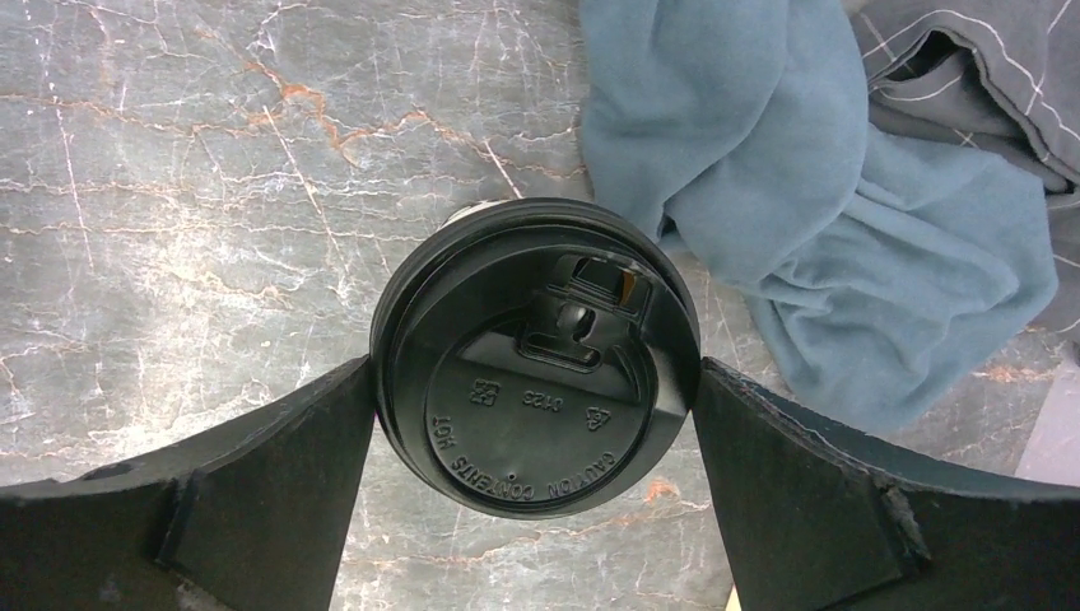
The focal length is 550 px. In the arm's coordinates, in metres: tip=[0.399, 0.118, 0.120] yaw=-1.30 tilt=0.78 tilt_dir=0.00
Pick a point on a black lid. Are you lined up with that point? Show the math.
Black lid: pixel (538, 350)
Going straight down, the gripper lands at: (531, 369)
Error right in the picture ≈ -0.002 m
Error up in the picture ≈ 0.009 m
Picture right, in the arm's axes = (cos(yaw), sin(yaw)) = (cos(-1.30), sin(-1.30)) = (0.267, -0.964)
Picture up, in the arm's axes = (-sin(yaw), cos(yaw)) = (0.964, 0.267)
Move = error right · picture right + error up · picture up = -0.002 · (0.267, -0.964) + 0.009 · (0.964, 0.267) = (0.008, 0.004) m
Goal = tip + move = (0.399, 0.118) + (0.008, 0.004) = (0.407, 0.122) m
Length of the move = √(0.008² + 0.004²) = 0.009 m
Lined up (within 0.02 m)? 0.009 < 0.02, so yes
